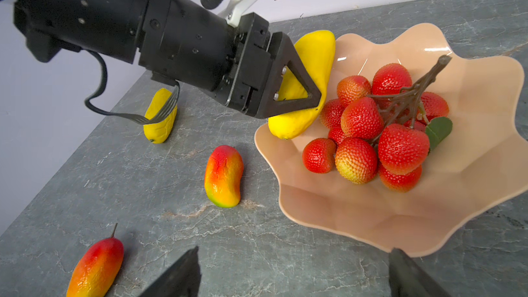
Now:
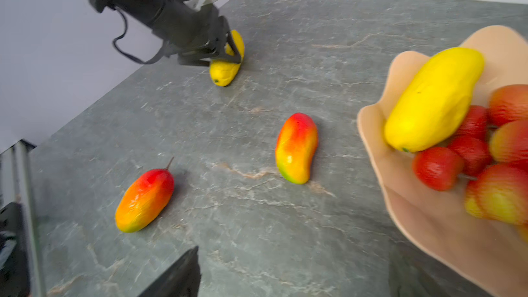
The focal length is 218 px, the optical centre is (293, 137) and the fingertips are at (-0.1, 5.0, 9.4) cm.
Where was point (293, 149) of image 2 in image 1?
[216, 179]
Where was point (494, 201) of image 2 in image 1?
[341, 168]
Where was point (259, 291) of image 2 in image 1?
out of view
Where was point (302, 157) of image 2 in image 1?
[227, 183]
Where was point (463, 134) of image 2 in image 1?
[333, 124]
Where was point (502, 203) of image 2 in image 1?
[345, 168]
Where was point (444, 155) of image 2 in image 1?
[320, 144]
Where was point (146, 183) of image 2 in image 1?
[92, 256]
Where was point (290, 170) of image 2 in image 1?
[218, 197]
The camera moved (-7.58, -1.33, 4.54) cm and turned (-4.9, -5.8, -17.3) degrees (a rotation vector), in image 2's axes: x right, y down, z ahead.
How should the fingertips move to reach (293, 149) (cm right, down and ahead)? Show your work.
Same point in image 1: (216, 179)
Lens distortion: small
With the camera's turn undone = (216, 179) rotated by (4.9, 5.8, 17.3) degrees = (234, 139)
Disparity in x = 234 - 293 = -59 px
Pixels from centre = 234 - 293 = -59 px
Depth = (focal length × move right - pixels from centre × move ahead) / disparity = (218 × (-7.58) - (-59) × 4.54) / (-59) = (-1652.44 - (-267.86)) / (-59) = -1384.58 / (-59) = 23.5 cm
Right of the camera = (x - centre x) × depth / focal length = (293 - 293) × 23.5 / 218 = 0.0 cm
Down from the camera = (y - centre y) × depth / focal length = (149 - 137) × 23.5 / 218 = 1.3 cm
Offset = (right, down, depth) - fingertips = (0.0, 1.3, 23.5) - (-0.1, 5.0, 9.4) = (0.1, -3.7, 14.1) cm
Would the fingertips close on that exact spot? no
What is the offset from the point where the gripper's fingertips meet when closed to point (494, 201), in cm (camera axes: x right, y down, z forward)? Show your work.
Same point in image 1: (341, 168)
Lens distortion: small
With the camera's turn undone = (341, 168) rotated by (4.9, 5.8, 17.3) degrees = (355, 166)
Disparity in x = 355 - 494 = -139 px
Pixels from centre = 355 - 293 = 62 px
Depth = (focal length × move right - pixels from centre × move ahead) / disparity = (218 × (-7.58) - 62 × 4.54) / (-139) = (-1652.44 - 281.48) / (-139) = -1933.92 / (-139) = 13.9 cm
Right of the camera ≈ 12.8 cm
Down from the camera ≈ 3.9 cm
Offset = (right, down, depth) - fingertips = (12.8, 3.9, 13.9) - (-0.1, 5.0, 9.4) = (12.9, -1.1, 4.5) cm
Would the fingertips close on that exact spot? no
